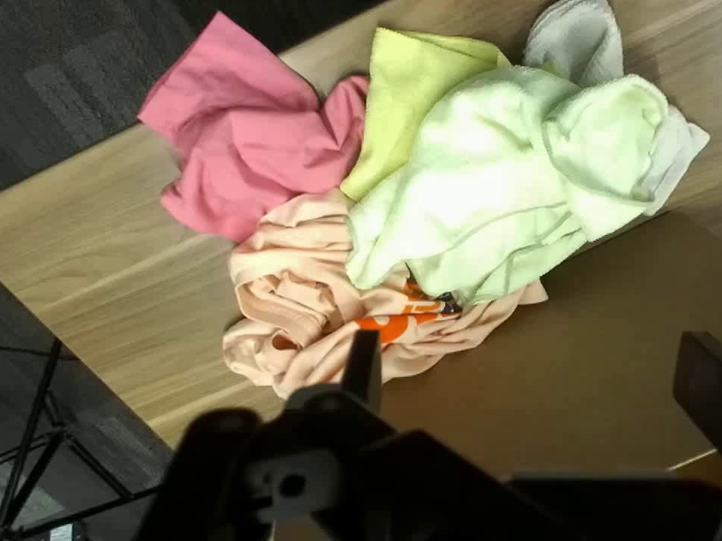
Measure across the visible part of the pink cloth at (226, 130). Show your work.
Actual size ≈ 16.6 cm
Endpoints: (148, 95), (340, 181)
Apparent size = sqrt((340 - 148)^2 + (181 - 95)^2) = 210 px
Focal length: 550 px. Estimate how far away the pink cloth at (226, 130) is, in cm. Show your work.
Distance from the camera = focal length * actual size / apparent size = 550 * 16.6 / 210 = 43.5 cm
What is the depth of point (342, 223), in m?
0.478
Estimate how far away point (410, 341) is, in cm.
53.6
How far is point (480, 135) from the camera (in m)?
0.436
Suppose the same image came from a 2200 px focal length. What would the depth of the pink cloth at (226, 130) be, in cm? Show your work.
Distance from the camera = focal length * actual size / apparent size = 2200 * 16.6 / 210 = 173.9 cm
